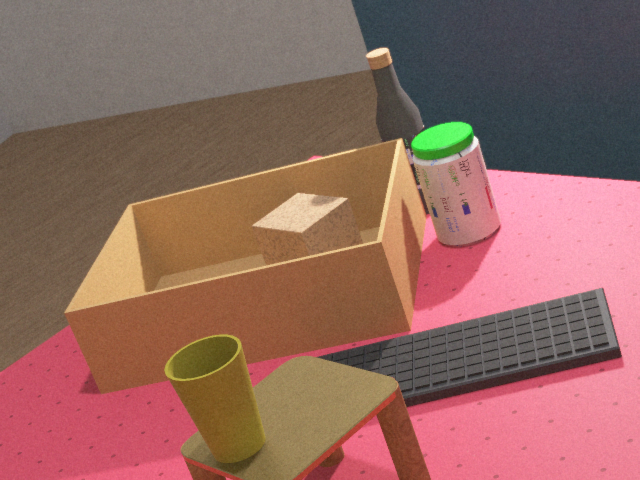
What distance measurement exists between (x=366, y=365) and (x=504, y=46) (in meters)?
0.721

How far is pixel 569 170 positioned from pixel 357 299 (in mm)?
637

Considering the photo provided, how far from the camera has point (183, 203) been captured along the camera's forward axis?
182.8 centimetres

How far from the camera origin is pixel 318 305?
5.025ft

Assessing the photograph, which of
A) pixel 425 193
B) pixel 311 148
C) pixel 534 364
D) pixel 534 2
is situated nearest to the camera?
pixel 534 364

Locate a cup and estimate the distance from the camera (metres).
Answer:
(218,396), 1.140 metres

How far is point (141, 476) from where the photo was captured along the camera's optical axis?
1.433 m

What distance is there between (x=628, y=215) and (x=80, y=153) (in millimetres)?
4422

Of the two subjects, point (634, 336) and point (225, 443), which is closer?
point (225, 443)

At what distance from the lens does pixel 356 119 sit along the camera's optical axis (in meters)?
5.061

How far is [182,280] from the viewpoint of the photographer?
6.079 ft

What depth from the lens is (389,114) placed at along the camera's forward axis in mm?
1744

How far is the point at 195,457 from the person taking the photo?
1.206 m

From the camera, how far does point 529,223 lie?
5.508 feet

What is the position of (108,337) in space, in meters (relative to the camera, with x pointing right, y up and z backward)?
(-0.256, -0.118, -1.592)

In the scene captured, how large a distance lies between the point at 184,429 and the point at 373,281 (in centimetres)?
27.3

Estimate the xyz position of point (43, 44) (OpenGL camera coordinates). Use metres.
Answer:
(-1.277, 0.903, -6.077)

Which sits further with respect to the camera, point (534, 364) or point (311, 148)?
point (311, 148)

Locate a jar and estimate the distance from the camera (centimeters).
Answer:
(455, 184), 163.5 centimeters
